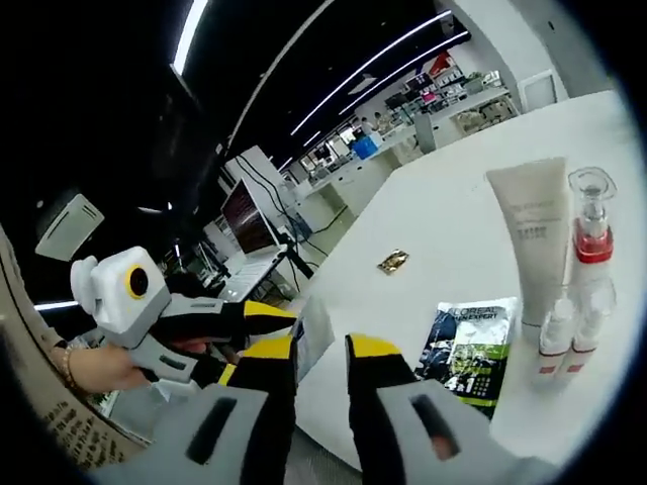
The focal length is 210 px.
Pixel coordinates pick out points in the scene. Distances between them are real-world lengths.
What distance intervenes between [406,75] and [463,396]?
19.368ft

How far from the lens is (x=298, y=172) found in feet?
17.198

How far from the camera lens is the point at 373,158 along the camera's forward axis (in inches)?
99.83

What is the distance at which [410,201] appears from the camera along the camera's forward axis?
0.626 m

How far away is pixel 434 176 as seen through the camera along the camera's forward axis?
0.659 meters

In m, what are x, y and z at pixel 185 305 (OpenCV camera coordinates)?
(-0.128, 0.060, 0.165)

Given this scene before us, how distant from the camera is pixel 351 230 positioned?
30.76 inches

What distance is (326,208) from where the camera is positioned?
3970 mm

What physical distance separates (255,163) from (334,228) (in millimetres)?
2420

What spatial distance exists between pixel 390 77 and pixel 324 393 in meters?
6.057

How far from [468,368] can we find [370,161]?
269.3cm

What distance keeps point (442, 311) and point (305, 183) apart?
3888mm

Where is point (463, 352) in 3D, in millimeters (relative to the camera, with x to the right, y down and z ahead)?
(163, 126, 178)

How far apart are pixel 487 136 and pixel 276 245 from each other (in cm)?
91.2

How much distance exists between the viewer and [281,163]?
524.7 centimetres

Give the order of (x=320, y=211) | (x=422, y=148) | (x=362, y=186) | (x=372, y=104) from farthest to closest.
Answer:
1. (x=372, y=104)
2. (x=320, y=211)
3. (x=362, y=186)
4. (x=422, y=148)

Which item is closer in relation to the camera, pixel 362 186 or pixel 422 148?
pixel 422 148

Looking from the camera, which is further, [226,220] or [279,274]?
[279,274]

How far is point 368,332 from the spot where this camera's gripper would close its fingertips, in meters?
0.222

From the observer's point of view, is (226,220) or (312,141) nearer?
(226,220)

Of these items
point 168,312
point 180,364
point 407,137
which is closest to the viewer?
point 180,364

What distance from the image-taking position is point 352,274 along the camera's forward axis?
0.514m

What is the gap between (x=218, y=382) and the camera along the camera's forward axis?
10.3 cm

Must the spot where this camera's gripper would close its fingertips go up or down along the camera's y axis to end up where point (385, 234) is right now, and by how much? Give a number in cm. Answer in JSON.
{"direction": "up", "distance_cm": 7.5}

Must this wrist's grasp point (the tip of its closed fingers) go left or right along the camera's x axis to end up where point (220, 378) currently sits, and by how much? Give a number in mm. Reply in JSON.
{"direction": "left", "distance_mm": 76}

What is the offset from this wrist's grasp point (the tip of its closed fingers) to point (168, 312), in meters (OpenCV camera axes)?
(-0.151, 0.009, 0.022)

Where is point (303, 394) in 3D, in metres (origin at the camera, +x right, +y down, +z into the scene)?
(-0.028, 0.248, 0.280)
